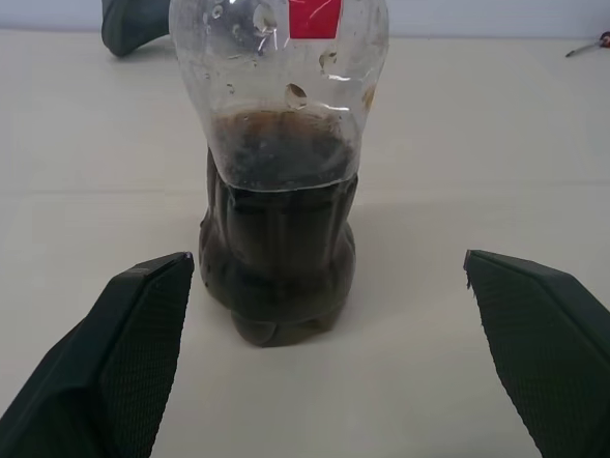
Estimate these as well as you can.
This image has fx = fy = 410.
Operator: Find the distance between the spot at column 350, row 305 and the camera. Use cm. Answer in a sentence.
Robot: From where the picture was taken, the spot at column 350, row 305 is about 17.8 cm away.
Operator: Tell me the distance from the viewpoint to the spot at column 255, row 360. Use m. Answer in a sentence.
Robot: The camera sees the spot at column 255, row 360 at a depth of 0.156 m.
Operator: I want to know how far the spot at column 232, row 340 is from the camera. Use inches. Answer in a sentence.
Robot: The distance from the camera to the spot at column 232, row 340 is 6.4 in.
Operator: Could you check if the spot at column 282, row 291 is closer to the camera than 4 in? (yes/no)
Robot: no
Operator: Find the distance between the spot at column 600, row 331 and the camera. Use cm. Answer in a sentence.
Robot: Seen from the camera, the spot at column 600, row 331 lies at a depth of 6.3 cm.
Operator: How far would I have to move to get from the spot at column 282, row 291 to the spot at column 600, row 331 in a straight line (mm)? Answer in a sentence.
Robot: The spot at column 600, row 331 lies at a distance from the spot at column 282, row 291 of about 96 mm.
